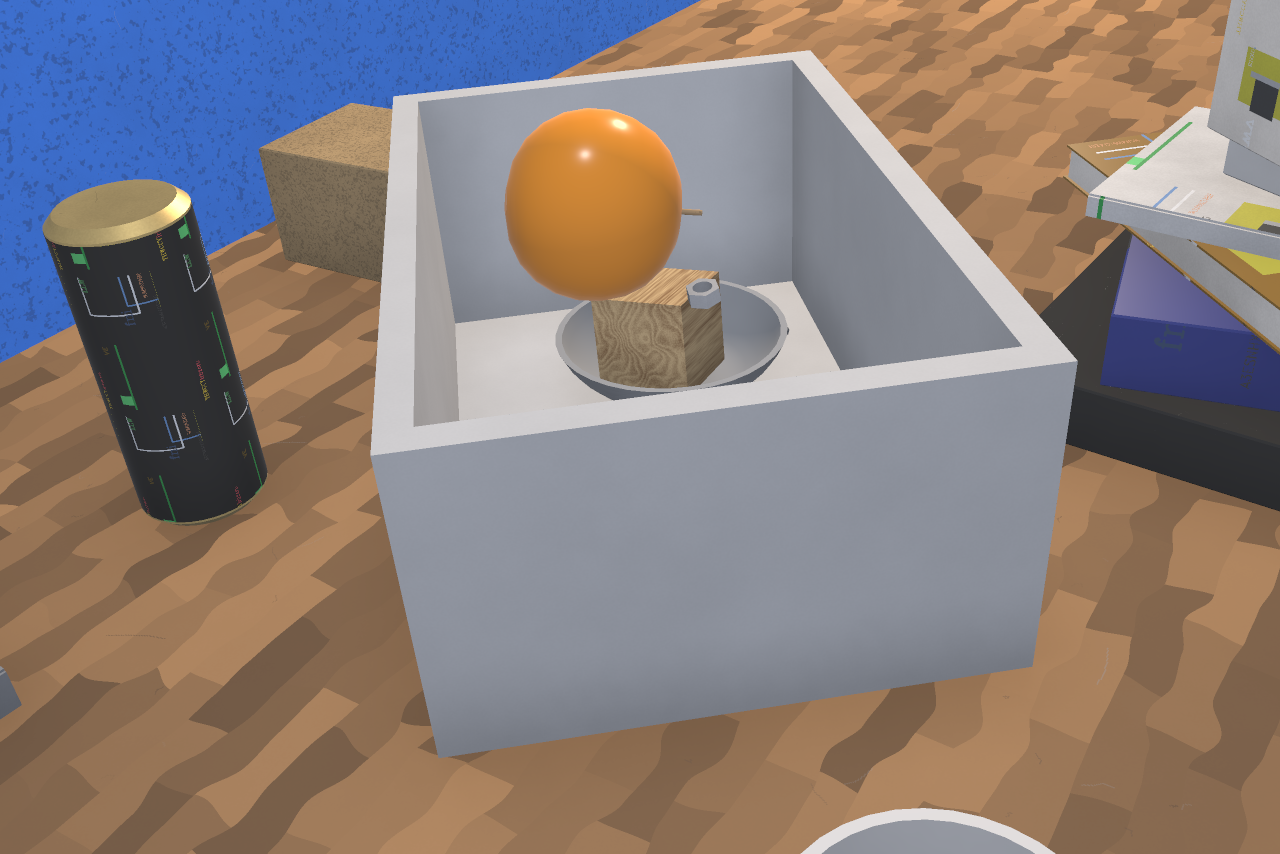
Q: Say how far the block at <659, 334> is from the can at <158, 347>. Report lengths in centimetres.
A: About 20.0 centimeters, straight-line.
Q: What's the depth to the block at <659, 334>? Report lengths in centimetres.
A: Roughly 53.8 centimeters.
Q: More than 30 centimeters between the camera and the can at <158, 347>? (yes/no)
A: Yes.
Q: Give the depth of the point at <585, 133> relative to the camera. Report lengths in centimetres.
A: It's 49.8 centimeters away.
